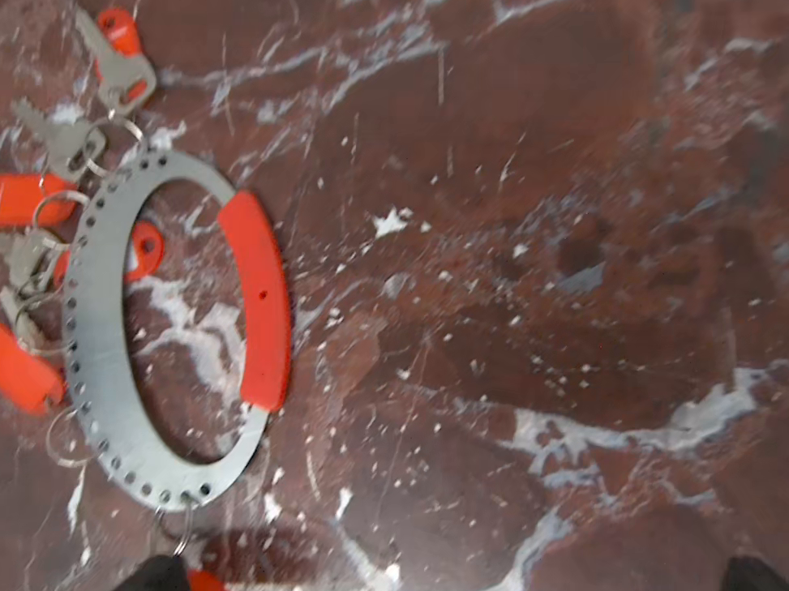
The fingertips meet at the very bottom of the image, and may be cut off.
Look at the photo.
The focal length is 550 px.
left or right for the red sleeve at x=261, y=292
left
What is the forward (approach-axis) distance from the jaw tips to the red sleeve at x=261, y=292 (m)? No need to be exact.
around 0.13 m
